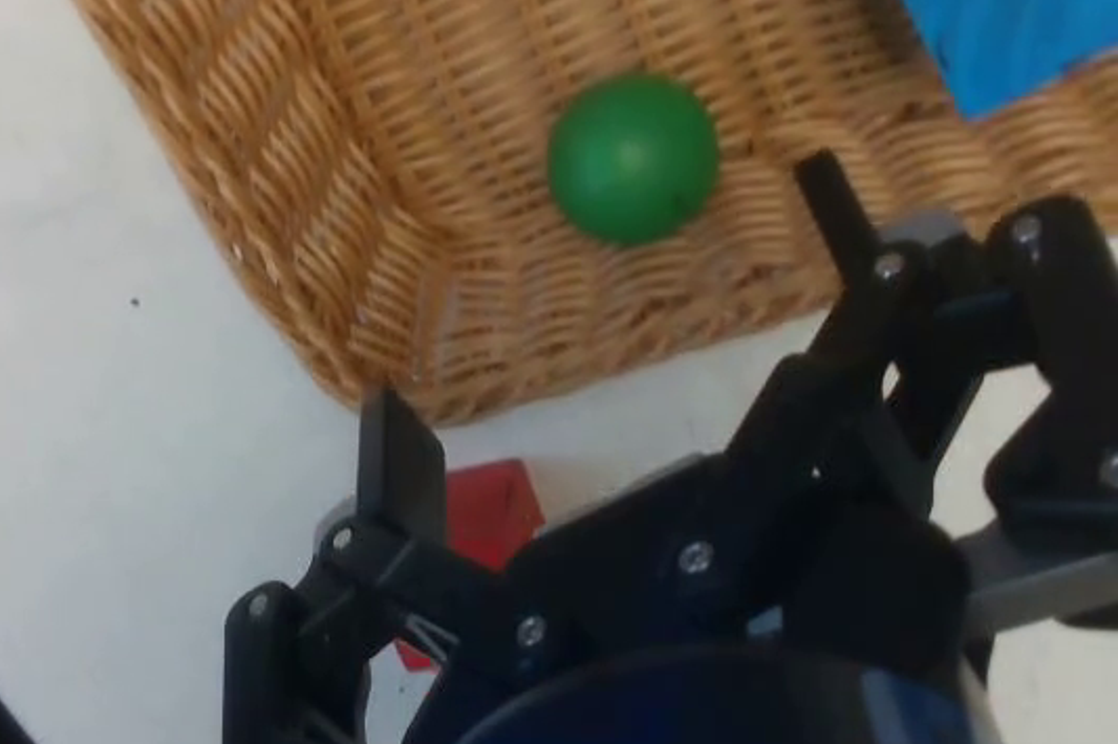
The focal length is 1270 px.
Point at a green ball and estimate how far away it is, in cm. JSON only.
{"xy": [630, 158], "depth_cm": 31.9}
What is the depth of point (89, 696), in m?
0.54
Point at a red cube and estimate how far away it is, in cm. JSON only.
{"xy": [483, 527], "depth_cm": 40.7}
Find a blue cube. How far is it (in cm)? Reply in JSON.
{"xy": [1026, 28], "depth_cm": 26.9}
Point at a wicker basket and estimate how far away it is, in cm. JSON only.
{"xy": [319, 185], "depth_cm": 35.5}
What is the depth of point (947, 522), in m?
0.41
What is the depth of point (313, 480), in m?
0.45
